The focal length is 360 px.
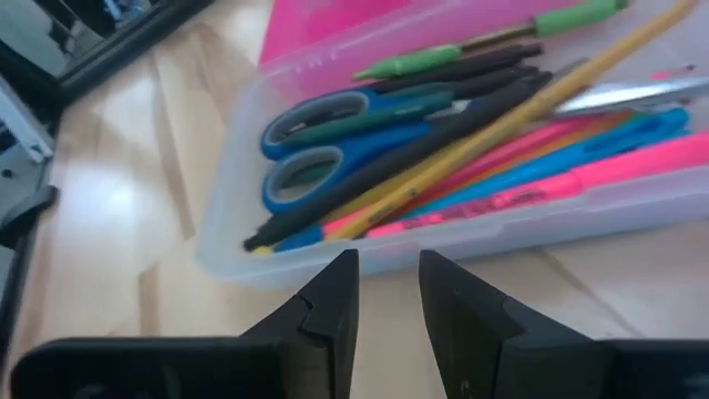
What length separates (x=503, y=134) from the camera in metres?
0.145

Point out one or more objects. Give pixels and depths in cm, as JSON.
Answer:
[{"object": "yellow pencil", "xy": [521, 111], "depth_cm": 14.4}, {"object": "dark pen", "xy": [422, 143], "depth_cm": 15.1}, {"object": "pink marker", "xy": [576, 176], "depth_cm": 12.6}]

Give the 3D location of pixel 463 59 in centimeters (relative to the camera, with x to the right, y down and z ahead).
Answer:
(5.7, -7.5, 18.9)

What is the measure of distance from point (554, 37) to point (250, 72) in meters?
0.232

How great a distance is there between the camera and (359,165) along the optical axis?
0.549 ft

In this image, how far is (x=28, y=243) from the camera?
301mm

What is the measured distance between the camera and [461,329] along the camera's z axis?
0.242ft

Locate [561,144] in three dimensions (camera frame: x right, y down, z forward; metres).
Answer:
(0.081, -0.022, 0.140)

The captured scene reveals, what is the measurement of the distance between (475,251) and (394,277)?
0.113 ft

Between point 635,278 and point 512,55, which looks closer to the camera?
point 635,278

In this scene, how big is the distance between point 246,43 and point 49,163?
0.838 feet

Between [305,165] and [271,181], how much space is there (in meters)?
0.019

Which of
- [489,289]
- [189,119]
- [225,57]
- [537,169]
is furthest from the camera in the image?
[225,57]

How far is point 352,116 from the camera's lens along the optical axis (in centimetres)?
18.4

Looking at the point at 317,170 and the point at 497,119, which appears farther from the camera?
the point at 317,170

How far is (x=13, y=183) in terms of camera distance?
39.4 centimetres

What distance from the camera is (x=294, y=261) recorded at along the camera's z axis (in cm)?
14.1

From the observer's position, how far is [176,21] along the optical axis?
1.548 ft
